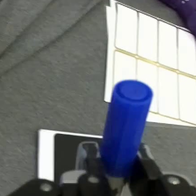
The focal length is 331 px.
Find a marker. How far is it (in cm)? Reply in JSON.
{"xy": [127, 125], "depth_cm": 13.9}
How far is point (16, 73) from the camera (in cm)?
50.6
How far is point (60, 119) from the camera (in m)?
0.519
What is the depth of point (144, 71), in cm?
61.8
